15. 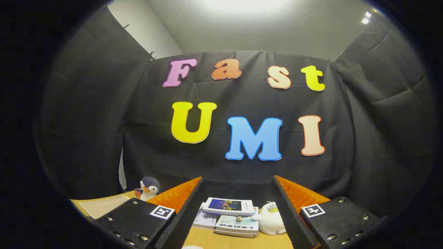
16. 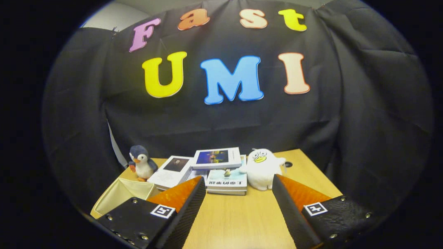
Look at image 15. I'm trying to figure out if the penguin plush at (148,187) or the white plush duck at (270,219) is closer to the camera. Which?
the white plush duck
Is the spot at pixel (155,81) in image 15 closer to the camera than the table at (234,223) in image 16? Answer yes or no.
no
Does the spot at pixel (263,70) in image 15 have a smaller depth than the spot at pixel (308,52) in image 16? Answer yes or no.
no
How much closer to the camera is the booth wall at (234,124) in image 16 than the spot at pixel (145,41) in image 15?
457 mm
